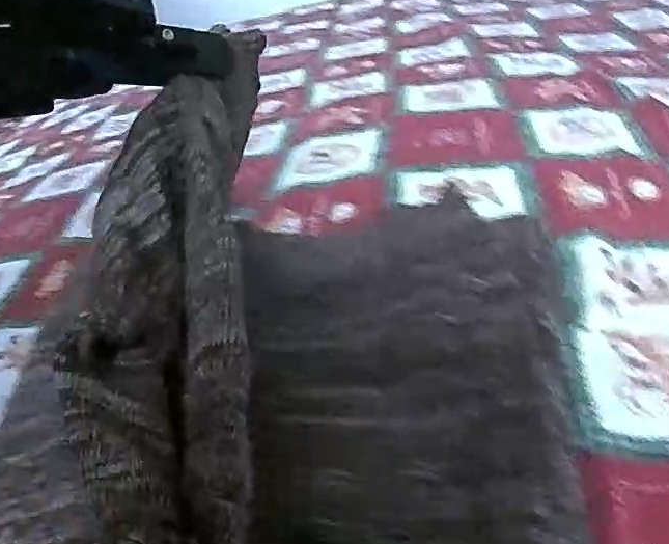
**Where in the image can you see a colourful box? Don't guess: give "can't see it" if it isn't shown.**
can't see it

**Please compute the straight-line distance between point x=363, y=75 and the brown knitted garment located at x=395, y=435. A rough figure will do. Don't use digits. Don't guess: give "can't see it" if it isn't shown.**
fifty-four centimetres

